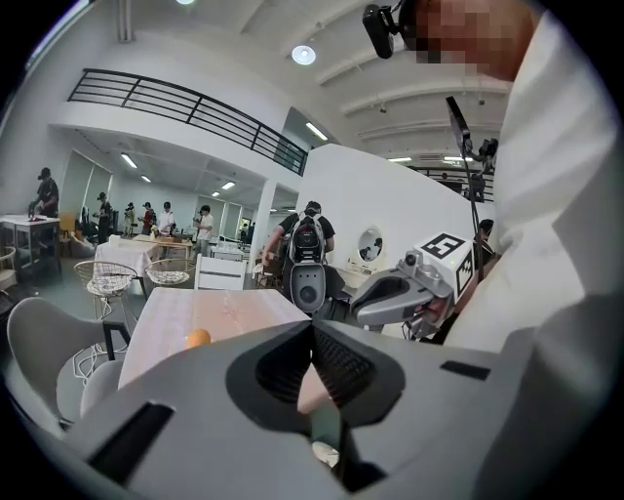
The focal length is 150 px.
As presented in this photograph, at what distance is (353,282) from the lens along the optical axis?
226.7 centimetres

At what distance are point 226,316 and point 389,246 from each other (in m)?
2.36

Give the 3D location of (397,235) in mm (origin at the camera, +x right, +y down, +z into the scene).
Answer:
(1367, -212, 2149)

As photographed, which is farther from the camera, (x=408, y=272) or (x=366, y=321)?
(x=408, y=272)

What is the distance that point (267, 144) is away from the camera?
3.01m

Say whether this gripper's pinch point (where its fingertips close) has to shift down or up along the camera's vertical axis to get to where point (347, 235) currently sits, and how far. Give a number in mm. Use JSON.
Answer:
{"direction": "up", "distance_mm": 309}

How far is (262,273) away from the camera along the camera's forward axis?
235.8 centimetres

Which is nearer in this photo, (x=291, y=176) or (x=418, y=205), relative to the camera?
(x=418, y=205)

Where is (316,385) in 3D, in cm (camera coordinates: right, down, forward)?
(1.3, 36.3, 31.0)

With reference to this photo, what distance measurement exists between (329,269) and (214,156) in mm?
3072

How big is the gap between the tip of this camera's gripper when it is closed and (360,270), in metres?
2.49

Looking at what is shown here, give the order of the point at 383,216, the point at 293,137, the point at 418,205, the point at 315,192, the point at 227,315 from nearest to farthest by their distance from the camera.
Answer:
1. the point at 227,315
2. the point at 418,205
3. the point at 383,216
4. the point at 315,192
5. the point at 293,137

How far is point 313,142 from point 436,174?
4.23 meters

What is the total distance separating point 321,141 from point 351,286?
17.971 ft

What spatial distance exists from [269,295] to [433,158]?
6.99 metres

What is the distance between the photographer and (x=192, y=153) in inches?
92.17

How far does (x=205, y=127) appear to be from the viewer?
209.3 cm

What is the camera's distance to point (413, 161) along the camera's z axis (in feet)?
15.61

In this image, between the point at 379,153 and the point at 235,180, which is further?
the point at 379,153

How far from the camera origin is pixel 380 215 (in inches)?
92.66

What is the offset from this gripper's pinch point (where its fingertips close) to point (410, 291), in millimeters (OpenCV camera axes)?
(123, 2, 58)

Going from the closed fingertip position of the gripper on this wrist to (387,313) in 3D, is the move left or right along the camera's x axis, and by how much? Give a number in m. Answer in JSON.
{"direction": "right", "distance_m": 0.082}

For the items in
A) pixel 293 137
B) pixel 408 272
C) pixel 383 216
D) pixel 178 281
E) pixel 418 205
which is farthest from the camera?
pixel 293 137

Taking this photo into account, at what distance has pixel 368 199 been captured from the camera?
2525 millimetres

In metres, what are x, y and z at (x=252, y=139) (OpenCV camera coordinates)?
(-1.381, -2.561, 2.824)

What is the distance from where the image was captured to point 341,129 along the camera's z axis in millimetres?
4314

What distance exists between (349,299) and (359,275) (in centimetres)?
39.7
